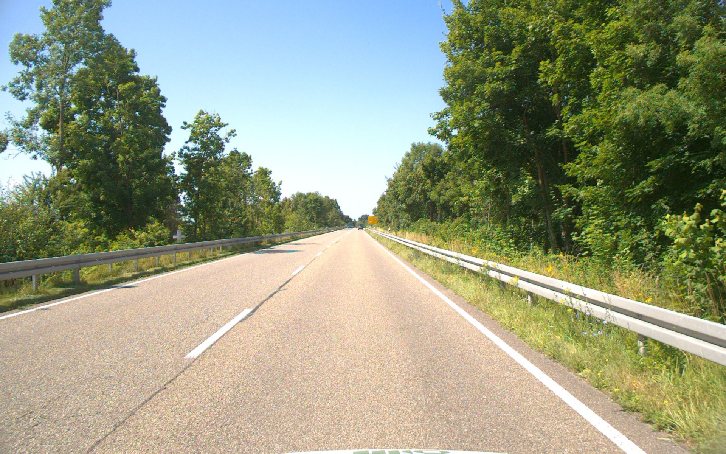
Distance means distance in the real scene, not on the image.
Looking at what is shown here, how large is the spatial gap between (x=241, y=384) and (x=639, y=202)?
48.9ft

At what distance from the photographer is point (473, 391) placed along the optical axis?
5.71 metres

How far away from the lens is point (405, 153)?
2730 inches

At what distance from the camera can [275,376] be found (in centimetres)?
617

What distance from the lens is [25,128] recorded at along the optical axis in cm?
3364

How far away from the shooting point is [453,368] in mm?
6586

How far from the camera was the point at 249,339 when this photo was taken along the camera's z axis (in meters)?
8.16

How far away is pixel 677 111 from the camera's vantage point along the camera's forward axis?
13.0 meters

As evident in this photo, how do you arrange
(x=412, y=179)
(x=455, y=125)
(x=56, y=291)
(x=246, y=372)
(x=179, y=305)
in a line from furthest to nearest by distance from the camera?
(x=412, y=179), (x=455, y=125), (x=56, y=291), (x=179, y=305), (x=246, y=372)

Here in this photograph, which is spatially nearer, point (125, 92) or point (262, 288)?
point (262, 288)

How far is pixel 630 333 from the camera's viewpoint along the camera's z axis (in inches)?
275

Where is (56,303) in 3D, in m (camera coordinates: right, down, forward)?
(-6.01, 1.47, 11.76)

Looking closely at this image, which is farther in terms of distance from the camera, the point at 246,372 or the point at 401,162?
the point at 401,162

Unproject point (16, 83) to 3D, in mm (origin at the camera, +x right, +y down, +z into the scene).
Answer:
(-19857, -7500, 34442)

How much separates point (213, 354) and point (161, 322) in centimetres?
272

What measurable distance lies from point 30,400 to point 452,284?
10.8 m

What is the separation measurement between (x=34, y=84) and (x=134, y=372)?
34.0 metres

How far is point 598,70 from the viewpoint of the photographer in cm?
1606

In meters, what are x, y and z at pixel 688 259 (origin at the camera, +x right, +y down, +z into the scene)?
(4.25, 0.46, 8.13)

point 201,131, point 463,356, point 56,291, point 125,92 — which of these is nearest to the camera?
point 463,356

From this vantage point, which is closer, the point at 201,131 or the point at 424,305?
the point at 424,305

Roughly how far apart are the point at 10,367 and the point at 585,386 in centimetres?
599

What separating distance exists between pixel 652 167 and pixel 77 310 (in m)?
13.4
